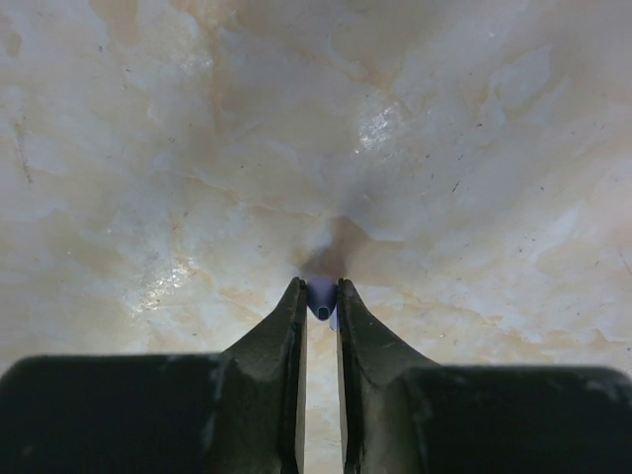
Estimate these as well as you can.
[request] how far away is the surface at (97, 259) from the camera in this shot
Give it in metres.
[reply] ~0.142 m
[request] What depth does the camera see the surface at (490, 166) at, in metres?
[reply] ~0.129 m
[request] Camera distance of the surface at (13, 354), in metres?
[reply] ~0.172 m
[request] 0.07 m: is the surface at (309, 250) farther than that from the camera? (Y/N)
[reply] Y
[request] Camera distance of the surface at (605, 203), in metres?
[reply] ~0.142 m
